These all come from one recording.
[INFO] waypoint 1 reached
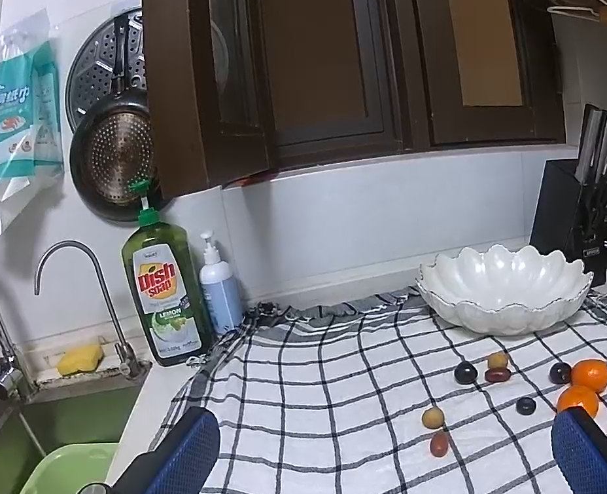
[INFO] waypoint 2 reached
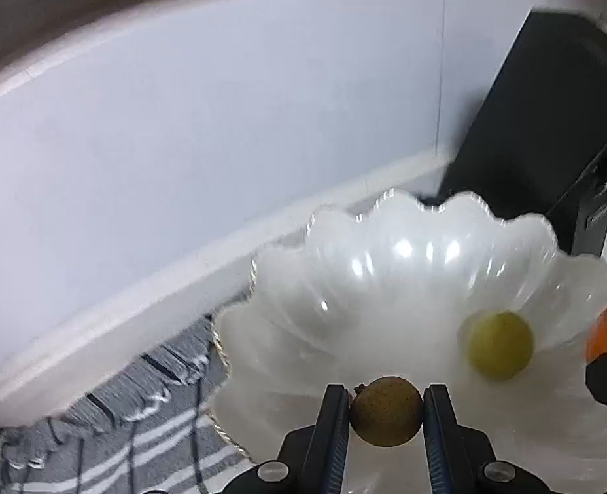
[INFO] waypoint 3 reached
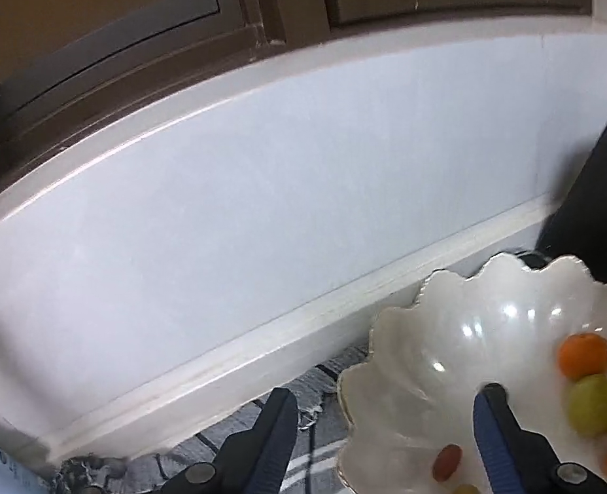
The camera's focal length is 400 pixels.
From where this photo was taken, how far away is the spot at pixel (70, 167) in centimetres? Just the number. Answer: 23.5
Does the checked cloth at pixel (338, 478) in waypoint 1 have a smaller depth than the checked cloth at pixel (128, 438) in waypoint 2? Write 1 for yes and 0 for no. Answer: 0
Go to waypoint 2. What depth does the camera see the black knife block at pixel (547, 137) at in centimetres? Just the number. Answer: 25.8
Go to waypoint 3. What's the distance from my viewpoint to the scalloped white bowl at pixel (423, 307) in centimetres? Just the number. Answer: 31.0
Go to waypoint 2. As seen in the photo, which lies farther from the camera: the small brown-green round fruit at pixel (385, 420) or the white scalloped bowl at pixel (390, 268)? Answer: white scalloped bowl
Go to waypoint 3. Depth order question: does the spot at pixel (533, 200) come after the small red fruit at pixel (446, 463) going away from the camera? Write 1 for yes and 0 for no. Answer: 1
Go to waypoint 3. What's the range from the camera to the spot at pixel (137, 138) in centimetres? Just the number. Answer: 23.5
